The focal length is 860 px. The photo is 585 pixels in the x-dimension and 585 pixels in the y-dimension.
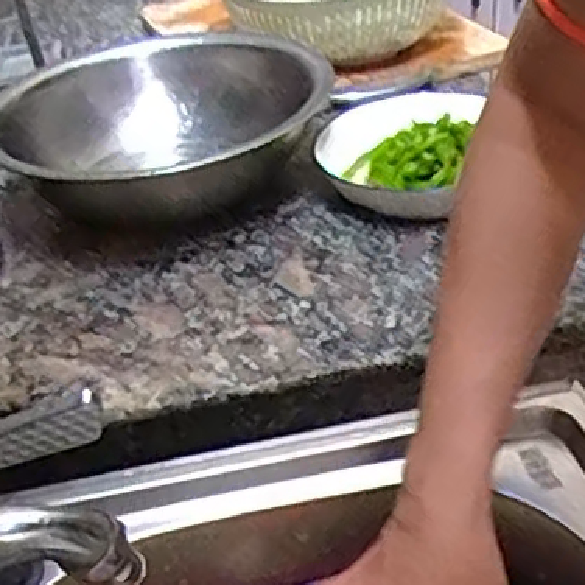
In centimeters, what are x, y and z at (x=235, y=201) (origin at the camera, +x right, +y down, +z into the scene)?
(-4.4, -6.9, 66.6)

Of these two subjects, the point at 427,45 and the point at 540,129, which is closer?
the point at 540,129

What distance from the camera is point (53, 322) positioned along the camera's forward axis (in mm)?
572

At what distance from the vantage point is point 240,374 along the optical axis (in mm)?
511

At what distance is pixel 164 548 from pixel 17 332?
193 mm

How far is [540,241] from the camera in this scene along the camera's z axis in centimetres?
41.2

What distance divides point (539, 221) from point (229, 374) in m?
0.200

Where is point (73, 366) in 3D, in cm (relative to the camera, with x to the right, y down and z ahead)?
(-13.6, 4.7, 53.1)

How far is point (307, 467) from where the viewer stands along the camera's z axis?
0.463 m

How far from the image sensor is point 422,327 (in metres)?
0.535

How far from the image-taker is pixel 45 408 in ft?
1.635

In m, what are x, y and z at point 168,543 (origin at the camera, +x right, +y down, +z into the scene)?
(-0.067, 0.135, 0.455)

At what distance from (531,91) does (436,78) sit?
446mm

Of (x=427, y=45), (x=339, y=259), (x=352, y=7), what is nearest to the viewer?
(x=339, y=259)

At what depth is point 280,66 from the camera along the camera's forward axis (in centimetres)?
73.7

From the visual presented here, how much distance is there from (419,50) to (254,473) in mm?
523

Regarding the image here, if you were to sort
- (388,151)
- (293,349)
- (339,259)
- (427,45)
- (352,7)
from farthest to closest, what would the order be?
(427,45)
(352,7)
(388,151)
(339,259)
(293,349)

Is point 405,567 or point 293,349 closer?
point 405,567

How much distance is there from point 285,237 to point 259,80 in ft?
0.560

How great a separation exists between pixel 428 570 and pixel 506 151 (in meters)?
0.200

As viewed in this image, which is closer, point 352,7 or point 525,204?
point 525,204

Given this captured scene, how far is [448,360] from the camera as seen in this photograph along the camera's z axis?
1.365 ft

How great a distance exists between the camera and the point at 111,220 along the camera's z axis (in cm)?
67.1
